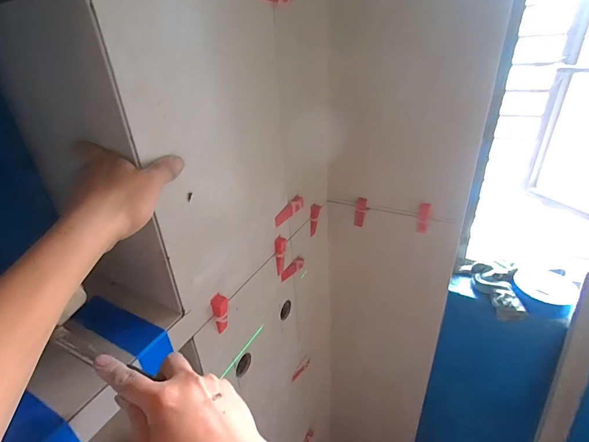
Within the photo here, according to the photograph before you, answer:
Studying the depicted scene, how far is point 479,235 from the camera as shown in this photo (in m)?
1.188

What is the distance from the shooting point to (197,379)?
0.286 metres

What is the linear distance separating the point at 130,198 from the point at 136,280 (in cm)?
18.5

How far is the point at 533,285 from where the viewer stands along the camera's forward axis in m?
0.807

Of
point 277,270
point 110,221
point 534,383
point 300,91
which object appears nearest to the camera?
point 110,221

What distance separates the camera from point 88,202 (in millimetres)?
260

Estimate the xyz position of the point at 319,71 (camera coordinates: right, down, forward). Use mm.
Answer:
(42, -258, 574)

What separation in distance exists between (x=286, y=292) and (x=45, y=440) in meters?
0.452

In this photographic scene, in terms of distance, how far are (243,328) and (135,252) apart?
23.8cm

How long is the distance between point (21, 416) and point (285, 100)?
0.511 meters

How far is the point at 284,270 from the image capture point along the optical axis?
650 millimetres

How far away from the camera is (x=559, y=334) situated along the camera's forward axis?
29.24 inches

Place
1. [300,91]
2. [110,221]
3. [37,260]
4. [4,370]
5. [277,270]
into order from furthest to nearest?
[277,270]
[300,91]
[110,221]
[37,260]
[4,370]

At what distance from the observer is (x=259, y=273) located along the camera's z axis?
22.30 inches

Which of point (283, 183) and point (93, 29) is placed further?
point (283, 183)

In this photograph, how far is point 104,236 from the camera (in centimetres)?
25.6

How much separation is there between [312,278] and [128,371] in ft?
1.711

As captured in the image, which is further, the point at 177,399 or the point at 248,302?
the point at 248,302

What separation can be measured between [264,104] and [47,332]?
407mm

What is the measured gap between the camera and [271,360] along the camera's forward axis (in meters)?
0.688

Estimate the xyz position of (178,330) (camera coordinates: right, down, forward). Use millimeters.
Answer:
(-151, 141, 416)

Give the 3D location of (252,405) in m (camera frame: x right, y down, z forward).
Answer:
(-0.085, 0.369, 0.647)

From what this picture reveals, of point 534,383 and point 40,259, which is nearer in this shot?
point 40,259
